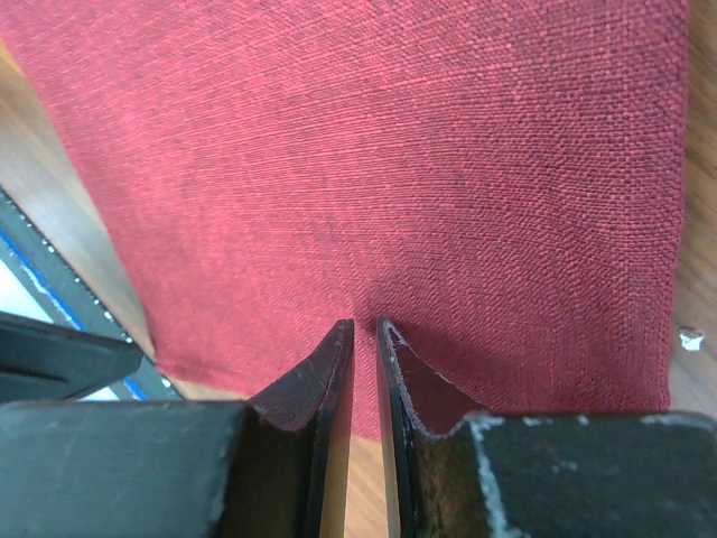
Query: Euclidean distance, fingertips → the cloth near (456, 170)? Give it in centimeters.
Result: 6.3cm, roughly.
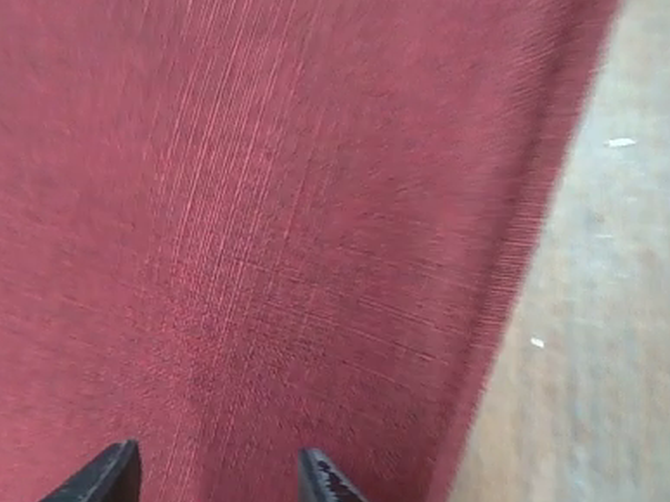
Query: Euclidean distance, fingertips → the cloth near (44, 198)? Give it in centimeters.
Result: 9.1cm, roughly.
